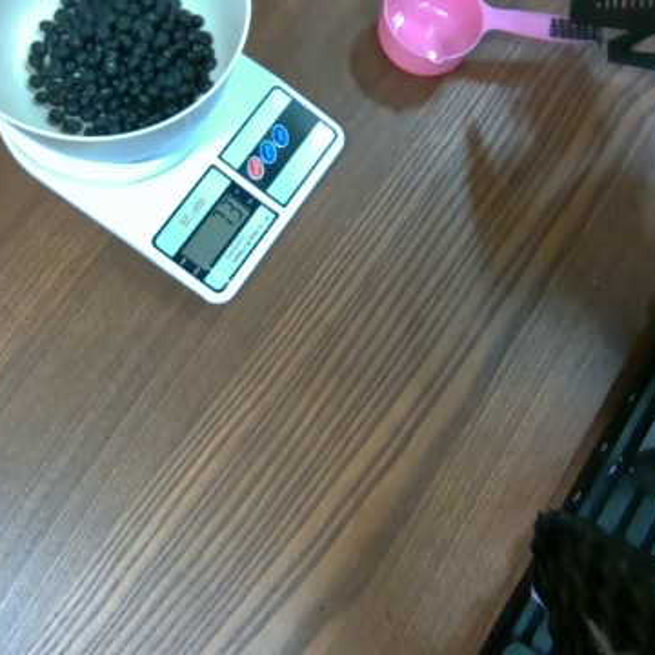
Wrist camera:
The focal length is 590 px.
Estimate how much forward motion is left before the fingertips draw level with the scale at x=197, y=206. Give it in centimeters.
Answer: 30.4 centimeters
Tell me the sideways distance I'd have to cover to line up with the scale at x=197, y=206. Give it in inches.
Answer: left 2.0 inches
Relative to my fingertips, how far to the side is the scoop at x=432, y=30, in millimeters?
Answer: right 112 millimeters
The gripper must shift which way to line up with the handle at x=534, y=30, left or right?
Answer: right
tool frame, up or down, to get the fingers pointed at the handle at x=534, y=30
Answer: up
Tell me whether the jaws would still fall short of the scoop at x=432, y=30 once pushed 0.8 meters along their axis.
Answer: no
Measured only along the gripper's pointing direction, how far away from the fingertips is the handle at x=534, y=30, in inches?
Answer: 15.7 inches
